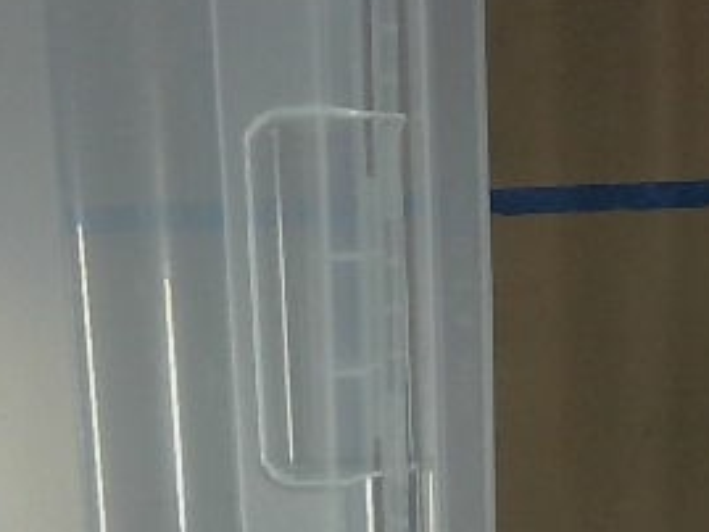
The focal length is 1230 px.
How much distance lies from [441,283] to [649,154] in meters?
0.194

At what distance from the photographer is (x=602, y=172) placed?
45.9 centimetres

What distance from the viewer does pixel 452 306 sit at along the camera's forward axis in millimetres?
291

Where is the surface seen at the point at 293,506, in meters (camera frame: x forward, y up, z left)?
(0.391, -0.078, 0.020)

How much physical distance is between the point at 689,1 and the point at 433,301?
0.713 ft

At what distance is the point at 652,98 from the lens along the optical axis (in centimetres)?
45.6

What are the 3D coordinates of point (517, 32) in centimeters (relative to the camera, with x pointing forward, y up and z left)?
(45.6, 8.4, -6.0)

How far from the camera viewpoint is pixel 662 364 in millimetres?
463

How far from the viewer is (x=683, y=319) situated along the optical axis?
1.514 feet

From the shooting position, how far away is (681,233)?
0.459 metres

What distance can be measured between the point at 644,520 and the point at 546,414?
58 millimetres

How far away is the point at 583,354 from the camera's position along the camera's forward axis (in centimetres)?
46.4

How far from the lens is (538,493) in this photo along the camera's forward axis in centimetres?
46.8

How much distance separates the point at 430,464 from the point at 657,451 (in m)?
0.198

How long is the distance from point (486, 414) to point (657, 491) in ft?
0.667

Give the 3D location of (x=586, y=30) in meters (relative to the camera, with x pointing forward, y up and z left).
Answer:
(0.455, 0.085, -0.085)

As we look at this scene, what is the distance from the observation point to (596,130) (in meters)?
0.458
